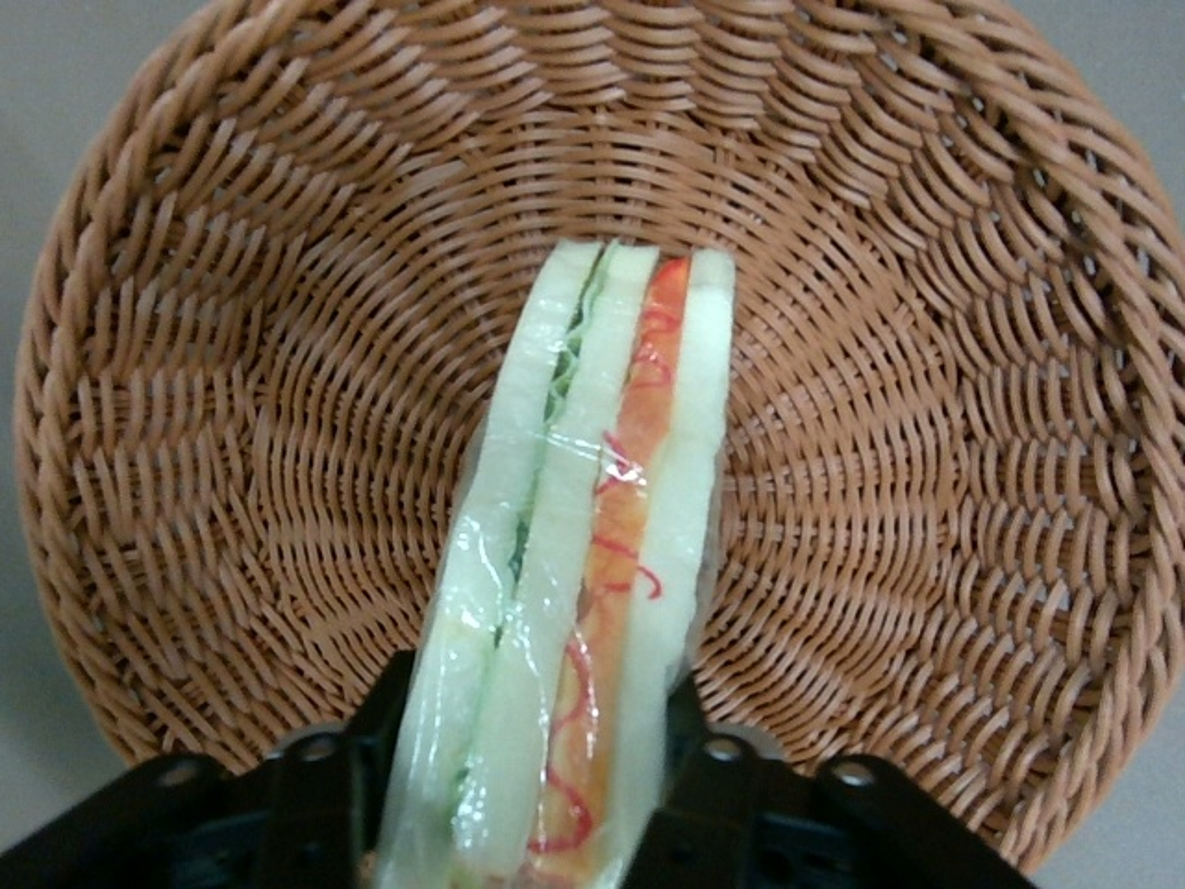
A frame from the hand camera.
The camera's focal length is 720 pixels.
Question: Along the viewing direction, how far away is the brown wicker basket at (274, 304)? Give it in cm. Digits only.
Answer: 21.2

